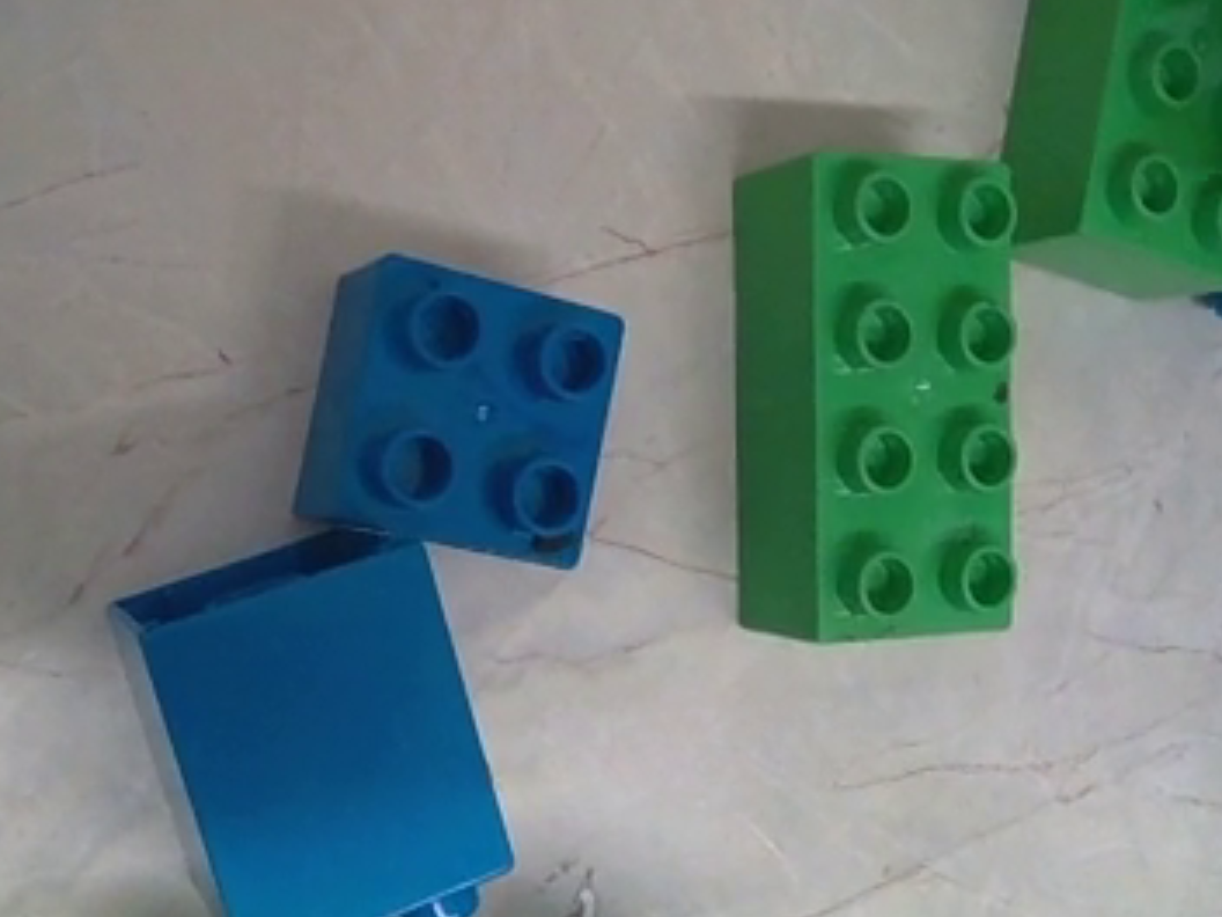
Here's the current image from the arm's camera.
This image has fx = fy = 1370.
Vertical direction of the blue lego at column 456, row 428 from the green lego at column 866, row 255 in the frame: down
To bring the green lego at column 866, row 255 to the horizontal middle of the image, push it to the left.
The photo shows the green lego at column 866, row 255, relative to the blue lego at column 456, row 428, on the right.
